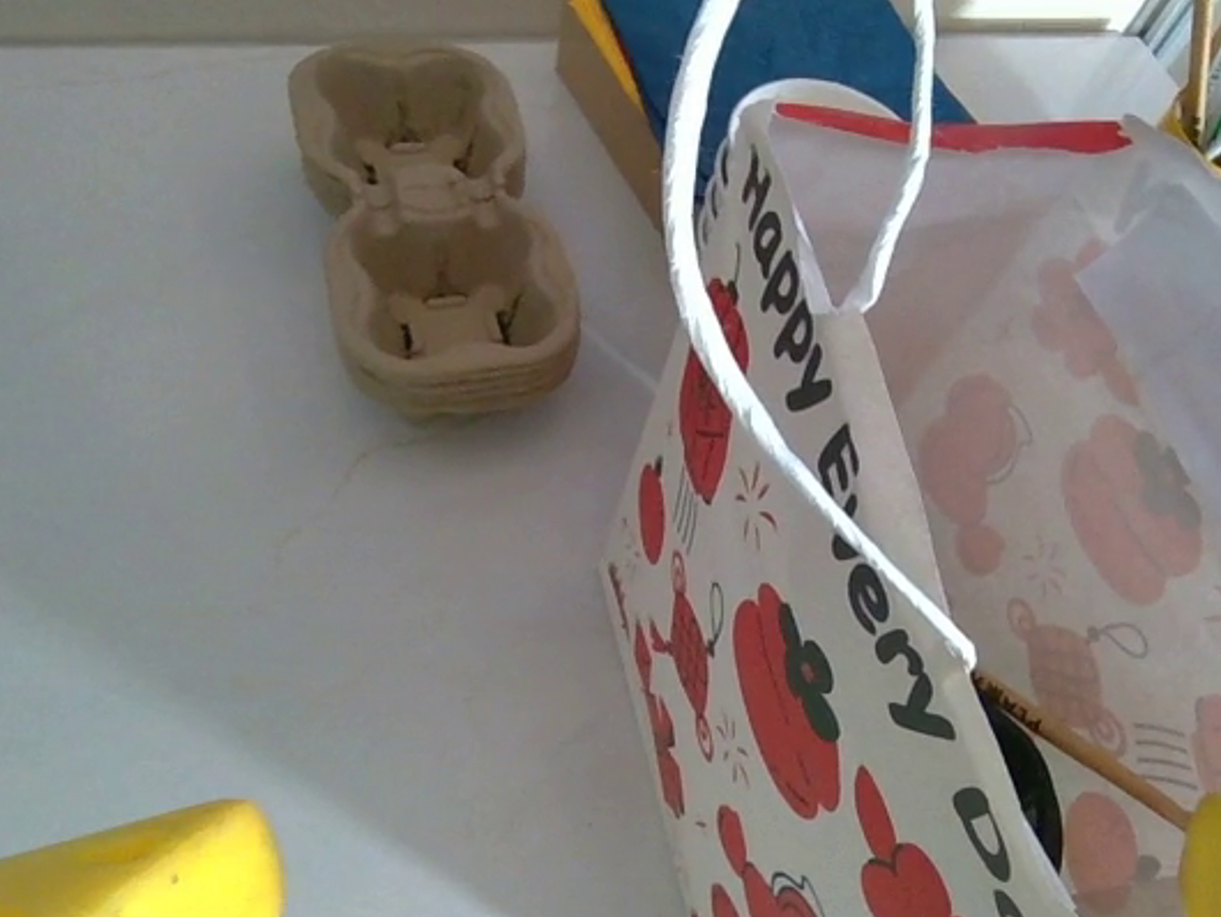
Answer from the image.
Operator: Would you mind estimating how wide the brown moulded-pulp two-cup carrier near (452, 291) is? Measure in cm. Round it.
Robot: 9 cm
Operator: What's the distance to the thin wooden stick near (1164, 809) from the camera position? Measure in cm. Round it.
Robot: 27 cm
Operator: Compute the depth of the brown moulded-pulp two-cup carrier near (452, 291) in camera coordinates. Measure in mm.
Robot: 441 mm
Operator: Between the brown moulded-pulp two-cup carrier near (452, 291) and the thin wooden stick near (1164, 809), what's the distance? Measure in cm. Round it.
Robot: 37 cm
